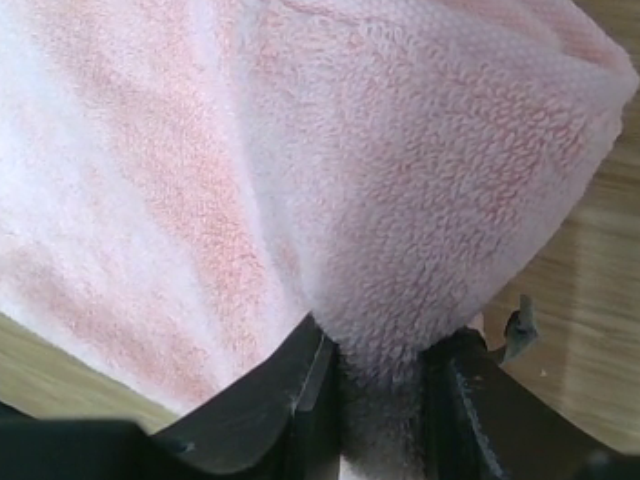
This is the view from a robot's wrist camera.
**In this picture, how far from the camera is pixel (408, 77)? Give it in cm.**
I'd estimate 12 cm.

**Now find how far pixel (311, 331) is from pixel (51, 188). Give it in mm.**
~167 mm

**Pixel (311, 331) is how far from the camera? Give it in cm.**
12 cm or so.

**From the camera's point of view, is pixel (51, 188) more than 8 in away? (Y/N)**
Y

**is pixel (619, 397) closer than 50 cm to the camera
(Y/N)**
Y

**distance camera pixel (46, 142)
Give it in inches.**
Somewhere near 10 in.

